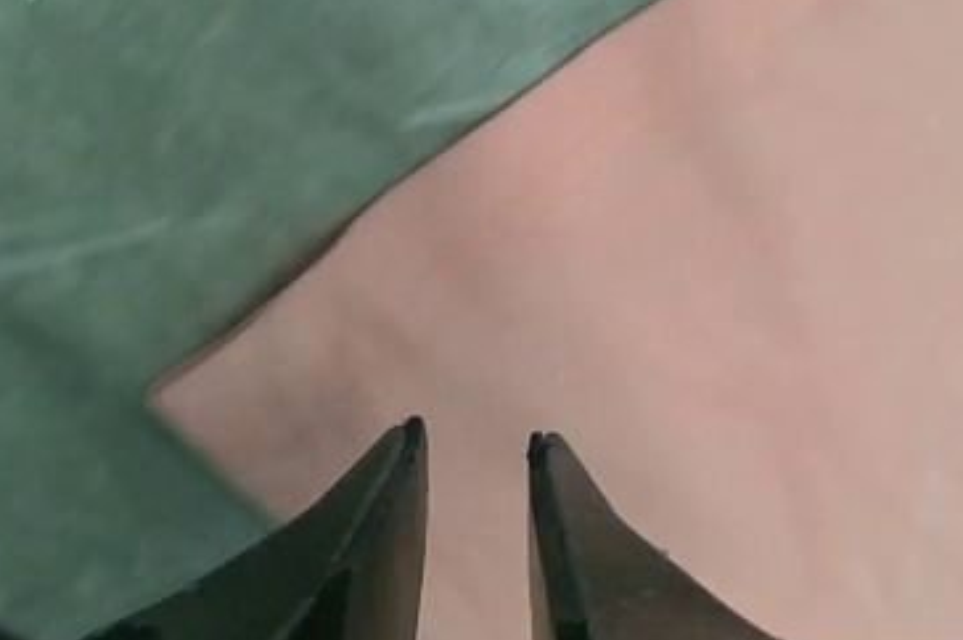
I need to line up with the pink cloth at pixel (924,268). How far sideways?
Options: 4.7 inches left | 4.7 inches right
4.7 inches right
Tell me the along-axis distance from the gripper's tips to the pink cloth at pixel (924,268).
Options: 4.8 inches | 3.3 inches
4.8 inches
